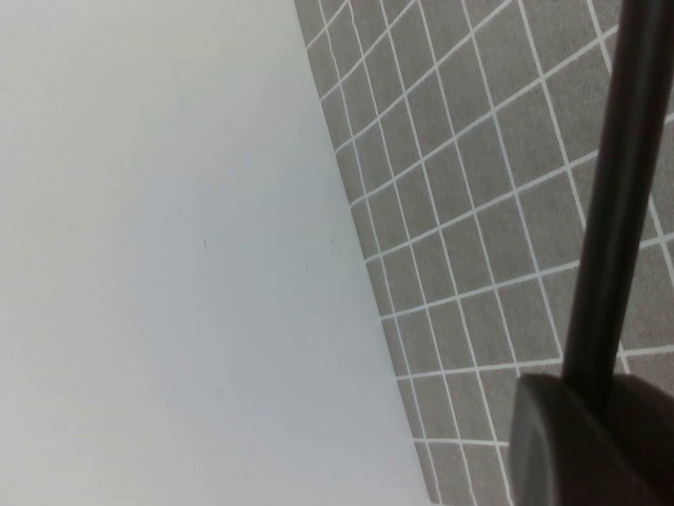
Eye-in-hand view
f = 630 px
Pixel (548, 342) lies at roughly 0.39 m from the camera.
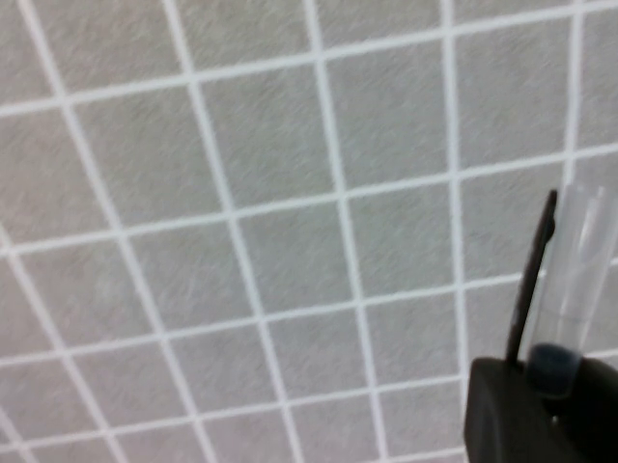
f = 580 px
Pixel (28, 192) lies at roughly 0.19 m from the camera.
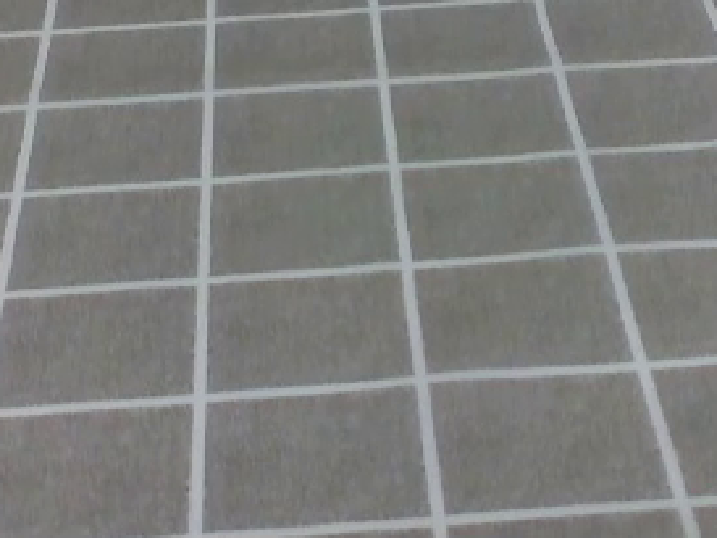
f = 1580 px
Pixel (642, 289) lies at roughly 0.37 m from the camera.
